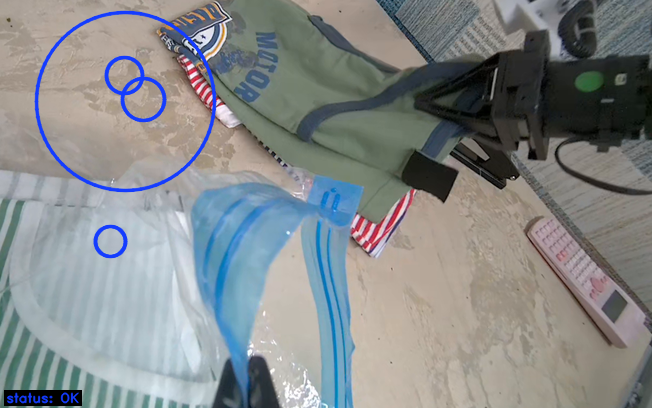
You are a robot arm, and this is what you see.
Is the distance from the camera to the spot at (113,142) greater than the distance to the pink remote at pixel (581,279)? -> no
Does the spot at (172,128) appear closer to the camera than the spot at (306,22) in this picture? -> yes
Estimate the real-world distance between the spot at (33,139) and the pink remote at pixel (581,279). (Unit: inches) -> About 26.1 inches, straight-line.
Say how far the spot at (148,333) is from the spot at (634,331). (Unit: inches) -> Roughly 23.2 inches in a straight line.
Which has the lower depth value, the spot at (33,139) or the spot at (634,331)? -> Closer: the spot at (33,139)
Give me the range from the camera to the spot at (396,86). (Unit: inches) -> Roughly 15.1 inches.
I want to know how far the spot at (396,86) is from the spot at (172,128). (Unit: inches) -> They're about 9.2 inches apart.
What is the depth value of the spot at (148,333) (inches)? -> 9.5 inches from the camera.
